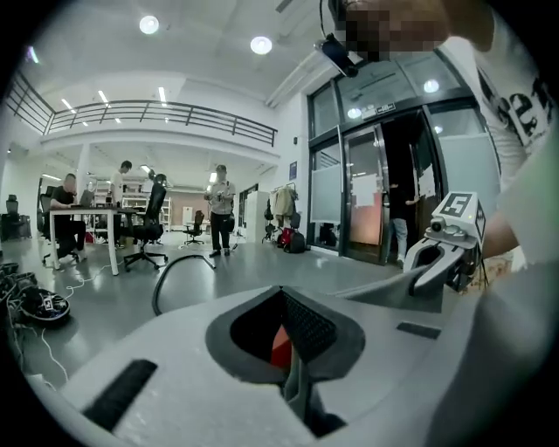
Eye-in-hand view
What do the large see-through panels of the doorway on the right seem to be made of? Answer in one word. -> Glass
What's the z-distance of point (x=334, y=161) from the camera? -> 2.67 meters.
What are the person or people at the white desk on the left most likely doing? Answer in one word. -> Working
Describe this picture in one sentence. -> A fisheye view from a gripper shows a bright, open workspace with a grey floor, a few people around a white desk, an upper-level railing, and a glass doorway on the right.
